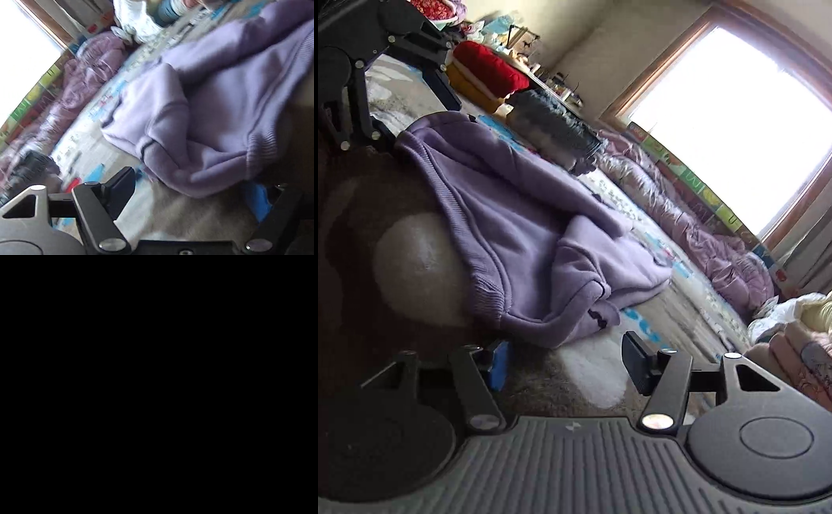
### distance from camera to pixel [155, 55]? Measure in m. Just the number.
0.749

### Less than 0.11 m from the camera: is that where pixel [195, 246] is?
Yep.

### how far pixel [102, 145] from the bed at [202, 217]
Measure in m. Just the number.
0.341

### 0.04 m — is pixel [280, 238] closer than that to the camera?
Nope.

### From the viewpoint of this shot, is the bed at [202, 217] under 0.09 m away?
Nope.

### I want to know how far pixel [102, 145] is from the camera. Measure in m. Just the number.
0.461

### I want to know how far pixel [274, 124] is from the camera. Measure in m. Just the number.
0.136

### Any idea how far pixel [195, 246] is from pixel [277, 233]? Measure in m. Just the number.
0.024

